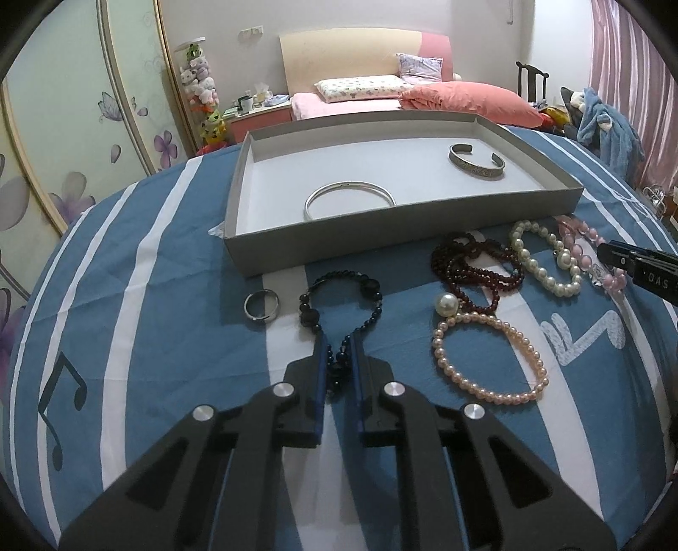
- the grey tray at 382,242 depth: 16.2 centimeters.
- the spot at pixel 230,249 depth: 14.2 centimeters.
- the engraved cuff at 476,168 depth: 22.4 centimeters.
